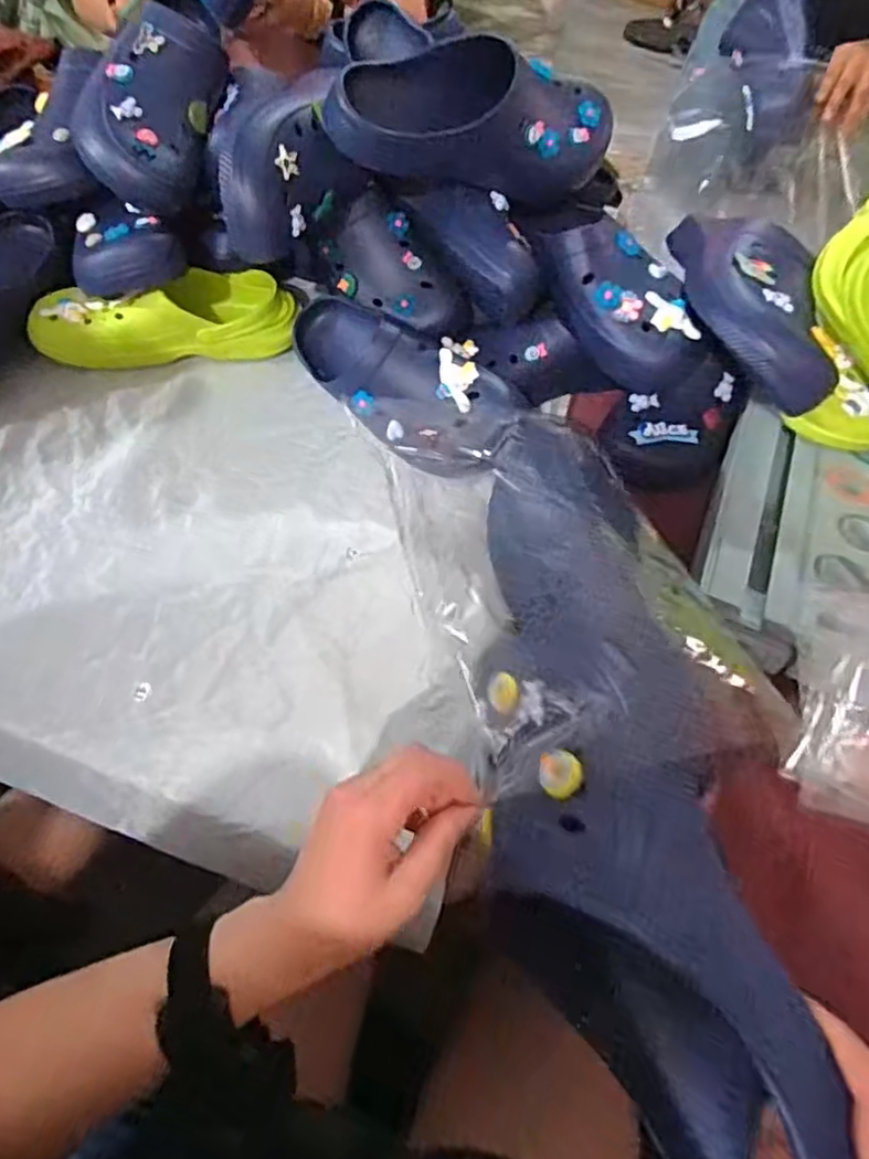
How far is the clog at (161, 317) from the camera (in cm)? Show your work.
Opposite edges: (26, 328), (297, 311)
Real span ≈ 30.2 cm
Apparent span = √((297 − 26)² + (328 − 311)²) = 272 px
Focal length ≈ 690 px
Distance = focal length × real span / apparent span = 690 × 30.2 / 272 = 76.6 cm
